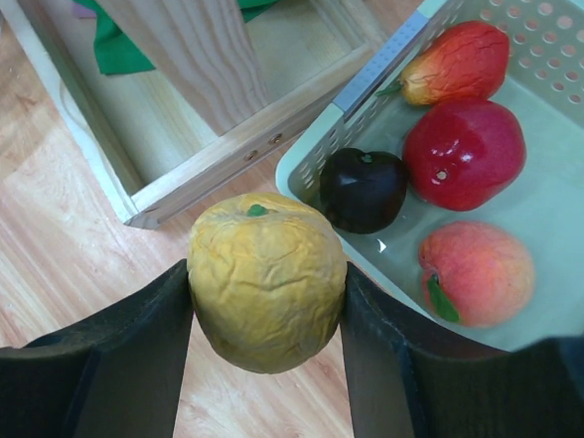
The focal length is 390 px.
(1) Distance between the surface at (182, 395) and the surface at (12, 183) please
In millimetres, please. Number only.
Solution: 247
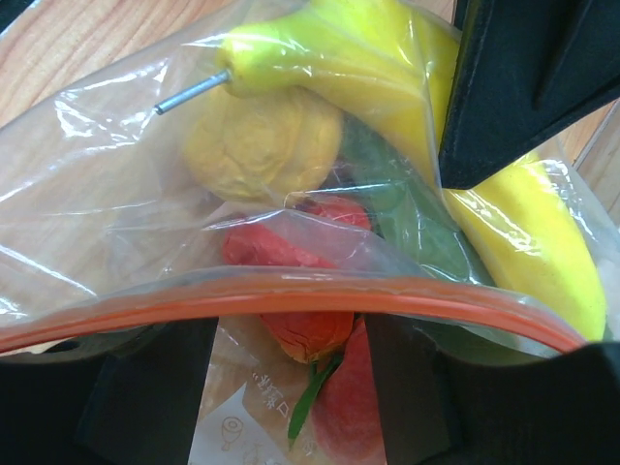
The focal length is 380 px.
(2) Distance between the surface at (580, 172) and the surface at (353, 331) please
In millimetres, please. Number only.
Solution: 241
